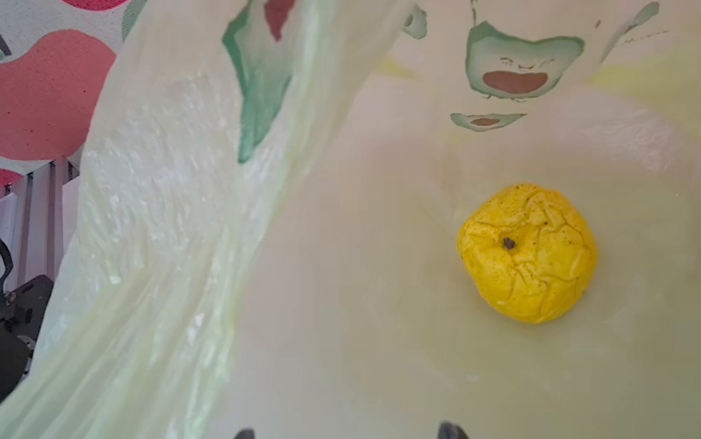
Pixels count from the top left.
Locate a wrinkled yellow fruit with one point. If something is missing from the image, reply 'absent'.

(528, 254)

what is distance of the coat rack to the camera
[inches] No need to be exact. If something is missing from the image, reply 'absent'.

absent

